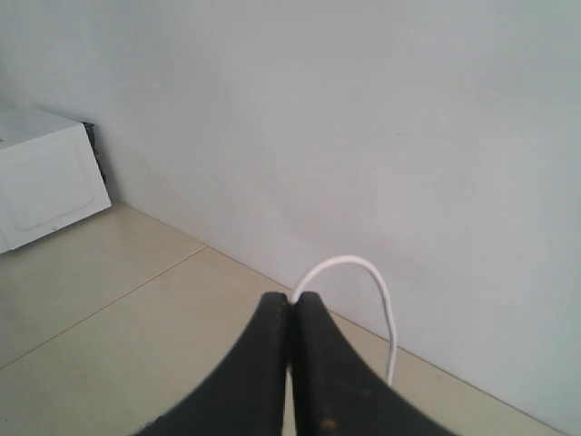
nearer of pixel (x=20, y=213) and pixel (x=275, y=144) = pixel (x=275, y=144)
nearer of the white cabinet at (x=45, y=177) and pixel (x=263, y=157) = pixel (x=263, y=157)
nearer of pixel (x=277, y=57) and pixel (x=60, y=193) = pixel (x=277, y=57)
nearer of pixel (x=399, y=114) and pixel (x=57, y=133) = pixel (x=399, y=114)
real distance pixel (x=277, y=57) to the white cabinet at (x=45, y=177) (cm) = 79.1
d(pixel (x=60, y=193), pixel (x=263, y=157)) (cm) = 69.2
